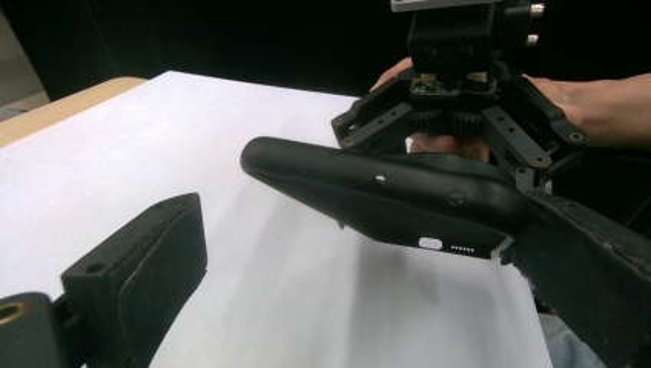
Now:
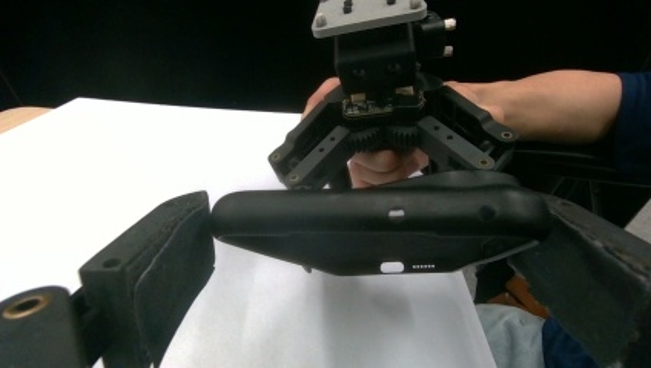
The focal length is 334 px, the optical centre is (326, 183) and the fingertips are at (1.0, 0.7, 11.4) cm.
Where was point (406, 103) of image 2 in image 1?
[474, 89]
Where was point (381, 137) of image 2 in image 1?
[443, 120]
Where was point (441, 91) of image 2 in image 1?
[517, 82]
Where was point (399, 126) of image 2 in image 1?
[464, 112]
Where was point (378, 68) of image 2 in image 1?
[450, 48]
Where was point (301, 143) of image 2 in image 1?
[365, 114]
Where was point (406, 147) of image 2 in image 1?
[466, 135]
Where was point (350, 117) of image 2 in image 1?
[416, 95]
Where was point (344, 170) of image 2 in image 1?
[401, 147]
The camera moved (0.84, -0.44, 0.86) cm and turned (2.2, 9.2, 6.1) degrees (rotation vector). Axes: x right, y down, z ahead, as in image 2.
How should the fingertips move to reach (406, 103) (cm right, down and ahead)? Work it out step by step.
In image 1: (474, 89)
Lens distortion: too large to triangulate
Estimated depth ≈ 18.8 cm
Right of the camera = (x − centre x) × depth ÷ focal length = (406 − 326) × 18.8 ÷ 334 = 4.5 cm
Down from the camera = (y − centre y) × depth ÷ focal length = (103 − 183) × 18.8 ÷ 334 = -4.5 cm
Offset = (right, down, depth) − fingertips = (4.5, -4.5, 18.8) − (1.0, 0.7, 11.4) = (3.5, -5.2, 7.4) cm
Between the fingers? no
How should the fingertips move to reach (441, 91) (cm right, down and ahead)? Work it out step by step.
In image 1: (517, 82)
Lens distortion: small
Corrected for the turn = (517, 82) rotated by (-2.2, -9.2, -6.1) degrees = (440, 87)
Shift in y = 87 − 91 = -4 px, too small to triangulate
Estimated depth ≈ 19.4 cm
Right of the camera = (x − centre x) × depth ÷ focal length = (441 − 326) × 19.4 ÷ 334 = 6.7 cm
Down from the camera = (y − centre y) × depth ÷ focal length = (91 − 183) × 19.4 ÷ 334 = -5.3 cm
Offset = (right, down, depth) − fingertips = (6.7, -5.3, 19.4) − (1.0, 0.7, 11.4) = (5.7, -6.0, 8.0) cm
Between the fingers? no
